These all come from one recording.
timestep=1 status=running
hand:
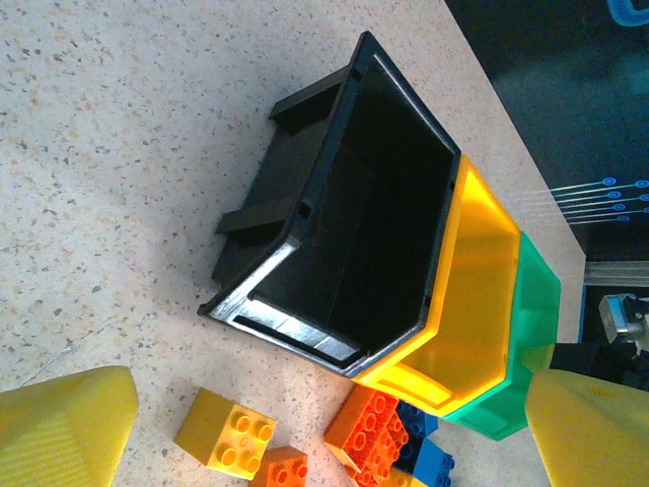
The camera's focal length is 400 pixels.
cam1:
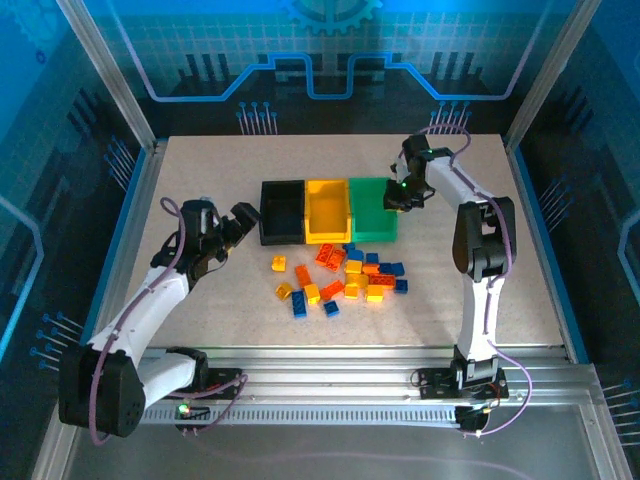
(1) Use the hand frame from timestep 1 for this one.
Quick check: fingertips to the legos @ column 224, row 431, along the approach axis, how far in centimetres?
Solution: approx. 6.4 centimeters
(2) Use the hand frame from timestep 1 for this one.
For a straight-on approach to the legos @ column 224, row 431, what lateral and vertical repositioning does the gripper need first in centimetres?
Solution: 5.3 centimeters left, 10.1 centimeters down
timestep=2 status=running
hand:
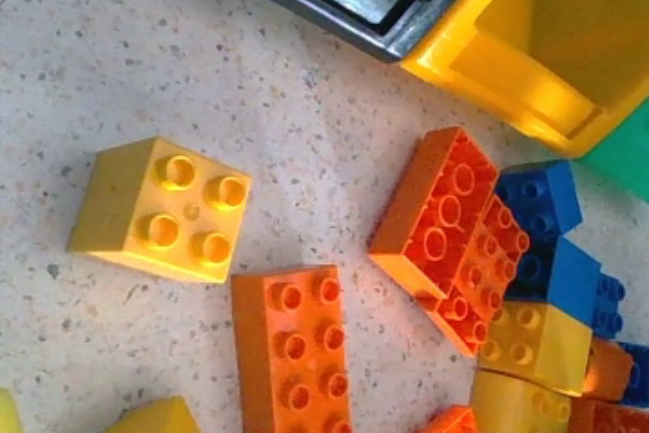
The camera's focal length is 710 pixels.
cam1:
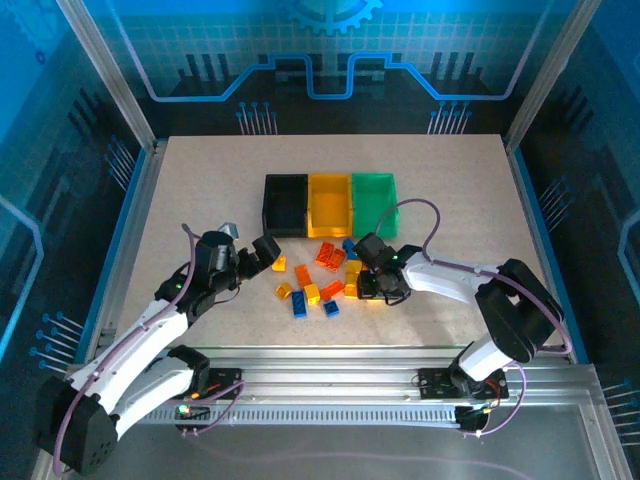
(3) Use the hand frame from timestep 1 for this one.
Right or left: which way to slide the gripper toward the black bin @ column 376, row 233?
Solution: right
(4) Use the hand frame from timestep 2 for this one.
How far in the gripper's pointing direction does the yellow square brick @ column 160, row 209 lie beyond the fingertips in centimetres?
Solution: approx. 8.9 centimeters
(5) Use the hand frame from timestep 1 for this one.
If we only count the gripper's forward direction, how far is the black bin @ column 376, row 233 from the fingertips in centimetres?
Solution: approx. 21.3 centimeters
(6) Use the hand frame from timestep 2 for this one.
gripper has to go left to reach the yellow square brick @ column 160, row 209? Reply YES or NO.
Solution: YES
